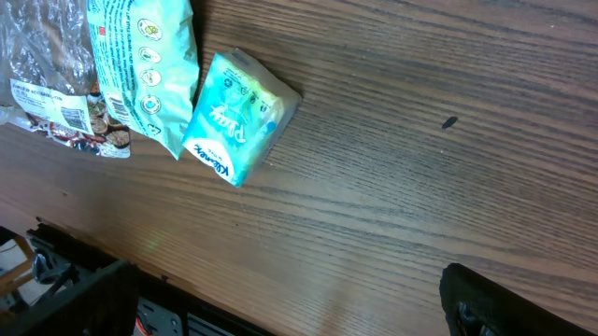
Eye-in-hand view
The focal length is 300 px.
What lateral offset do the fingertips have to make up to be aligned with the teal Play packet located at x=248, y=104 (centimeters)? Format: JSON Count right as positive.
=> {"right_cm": -2.8}
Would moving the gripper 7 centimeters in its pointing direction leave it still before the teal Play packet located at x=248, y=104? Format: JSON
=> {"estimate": true}
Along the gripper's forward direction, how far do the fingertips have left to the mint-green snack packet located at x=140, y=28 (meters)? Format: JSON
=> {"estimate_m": 0.108}
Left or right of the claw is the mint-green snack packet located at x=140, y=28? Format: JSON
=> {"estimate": "left"}
